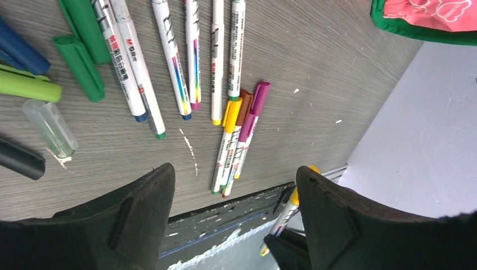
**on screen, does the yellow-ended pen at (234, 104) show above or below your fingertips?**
above

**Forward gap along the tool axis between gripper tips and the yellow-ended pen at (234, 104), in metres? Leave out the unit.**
0.106

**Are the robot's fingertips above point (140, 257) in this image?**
yes

